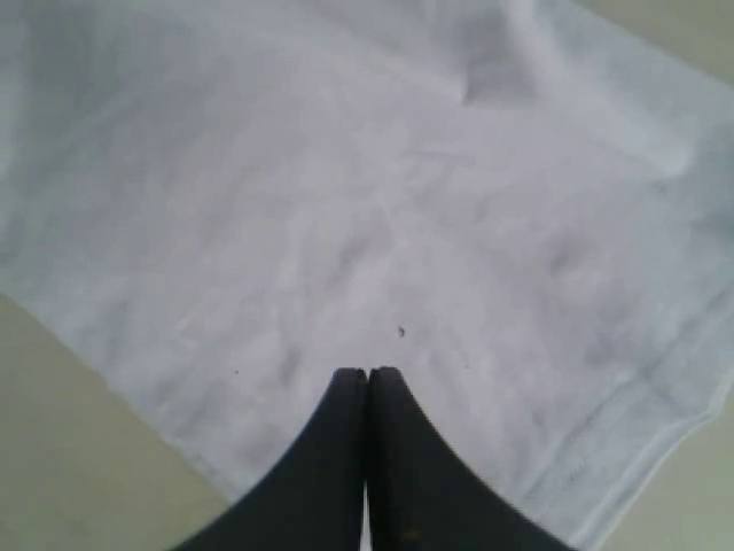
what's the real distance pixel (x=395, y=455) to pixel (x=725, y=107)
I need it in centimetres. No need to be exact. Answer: 20
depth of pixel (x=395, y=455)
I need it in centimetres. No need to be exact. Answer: 8
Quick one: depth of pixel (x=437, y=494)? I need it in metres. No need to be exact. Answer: 0.07
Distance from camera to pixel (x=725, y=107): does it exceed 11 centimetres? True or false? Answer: True.
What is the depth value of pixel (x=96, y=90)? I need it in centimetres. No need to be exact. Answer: 21
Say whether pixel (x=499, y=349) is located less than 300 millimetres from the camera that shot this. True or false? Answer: True.
